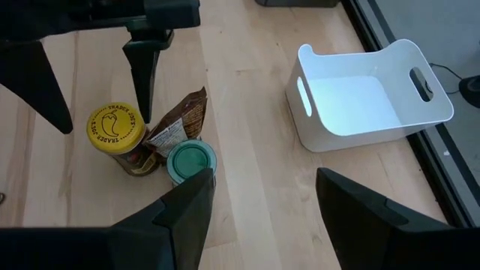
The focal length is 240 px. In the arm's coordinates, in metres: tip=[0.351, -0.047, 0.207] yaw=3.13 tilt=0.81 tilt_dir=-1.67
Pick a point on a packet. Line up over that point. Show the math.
Packet: pixel (177, 128)
Where the gripper would land: (232, 225)
Offset right in the image ~ -0.063 m
Offset up in the image ~ 0.078 m
Image right, in the arm's axes = (cos(yaw), sin(yaw)) = (cos(3.13), sin(3.13)) = (-1.000, 0.012)
Image up, in the arm's axes = (-sin(yaw), cos(yaw)) = (-0.012, -1.000)
Move = offset right * image right + offset up * image up = -0.063 * (-1.000, 0.012) + 0.078 * (-0.012, -1.000) = (0.062, -0.079) m
Target = tip + move = (0.351, -0.047) + (0.062, -0.079) = (0.413, -0.126) m
Length of the move = sqrt(0.062**2 + (-0.079)**2) = 0.100 m
Lined up before moving (within 0.02 m)? 0.100 >= 0.02, so no
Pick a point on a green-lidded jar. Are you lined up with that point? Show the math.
Green-lidded jar: pixel (192, 157)
Where the gripper would land: (232, 225)
Offset right in the image ~ -0.046 m
Offset up in the image ~ 0.046 m
Image right, in the arm's axes = (cos(yaw), sin(yaw)) = (cos(3.13), sin(3.13)) = (-1.000, 0.012)
Image up, in the arm's axes = (-sin(yaw), cos(yaw)) = (-0.012, -1.000)
Move = offset right * image right + offset up * image up = -0.046 * (-1.000, 0.012) + 0.046 * (-0.012, -1.000) = (0.045, -0.047) m
Target = tip + move = (0.351, -0.047) + (0.045, -0.047) = (0.396, -0.094) m
Length of the move = sqrt(0.045**2 + (-0.047)**2) = 0.065 m
Lined up (within 0.02 m)? 0.065 >= 0.02, so no
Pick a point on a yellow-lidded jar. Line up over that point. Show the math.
Yellow-lidded jar: pixel (117, 131)
Where the gripper would land: (232, 225)
Offset right in the image ~ -0.113 m
Offset up in the image ~ 0.066 m
Image right, in the arm's axes = (cos(yaw), sin(yaw)) = (cos(3.13), sin(3.13)) = (-1.000, 0.012)
Image up, in the arm's axes = (-sin(yaw), cos(yaw)) = (-0.012, -1.000)
Move = offset right * image right + offset up * image up = -0.113 * (-1.000, 0.012) + 0.066 * (-0.012, -1.000) = (0.112, -0.067) m
Target = tip + move = (0.351, -0.047) + (0.112, -0.067) = (0.463, -0.114) m
Length of the move = sqrt(0.112**2 + (-0.067)**2) = 0.131 m
Lined up before moving (within 0.02 m)? 0.131 >= 0.02, so no
